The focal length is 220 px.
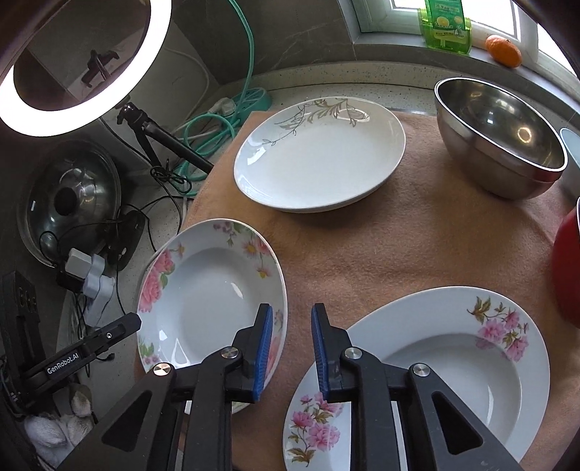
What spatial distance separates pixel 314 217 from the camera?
20.1cm

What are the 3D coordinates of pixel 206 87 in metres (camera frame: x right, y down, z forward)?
(-0.207, -0.373, 0.444)

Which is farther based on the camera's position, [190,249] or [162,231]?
[162,231]

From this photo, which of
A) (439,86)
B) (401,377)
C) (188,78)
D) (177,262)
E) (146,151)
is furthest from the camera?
(188,78)

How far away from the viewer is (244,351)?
0.08 meters

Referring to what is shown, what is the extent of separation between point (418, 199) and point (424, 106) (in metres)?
0.23

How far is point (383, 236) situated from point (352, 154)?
0.10 meters

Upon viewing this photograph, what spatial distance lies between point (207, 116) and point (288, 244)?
28.1 cm

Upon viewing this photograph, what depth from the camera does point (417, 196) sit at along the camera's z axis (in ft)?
0.57

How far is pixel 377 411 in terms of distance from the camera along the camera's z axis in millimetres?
45

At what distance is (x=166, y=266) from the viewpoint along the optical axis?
0.21 m

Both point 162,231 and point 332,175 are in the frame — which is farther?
point 162,231

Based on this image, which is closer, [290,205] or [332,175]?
[290,205]

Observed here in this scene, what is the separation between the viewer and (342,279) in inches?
6.69

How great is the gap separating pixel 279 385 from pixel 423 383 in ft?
0.42

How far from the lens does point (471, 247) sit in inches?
5.38

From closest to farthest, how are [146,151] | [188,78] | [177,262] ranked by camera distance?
[177,262] → [146,151] → [188,78]

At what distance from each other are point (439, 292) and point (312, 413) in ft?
0.37

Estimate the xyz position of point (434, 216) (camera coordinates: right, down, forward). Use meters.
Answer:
(0.121, -0.018, 0.160)

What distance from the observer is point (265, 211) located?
8.86 inches

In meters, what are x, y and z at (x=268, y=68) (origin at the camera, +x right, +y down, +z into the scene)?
(-0.049, -0.379, 0.403)

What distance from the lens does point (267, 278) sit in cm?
16.6

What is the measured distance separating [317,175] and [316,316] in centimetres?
15.6
